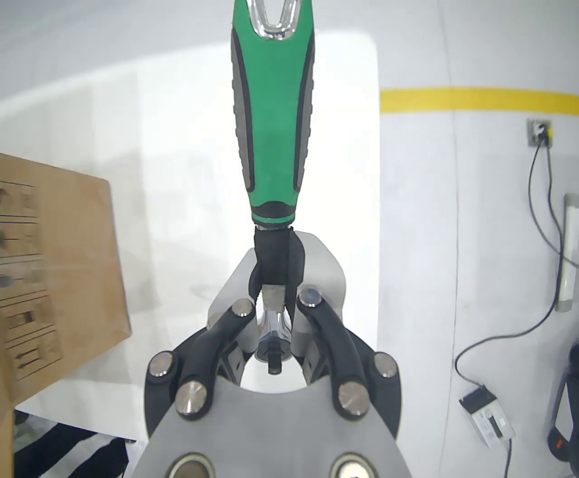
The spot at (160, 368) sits 0.068 metres from the camera.
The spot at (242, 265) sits 0.105 metres from the camera.
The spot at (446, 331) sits 0.828 metres from the camera.
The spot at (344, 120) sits 0.266 metres from the camera.
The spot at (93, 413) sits 0.334 metres from the camera.
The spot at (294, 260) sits 0.099 metres from the camera.
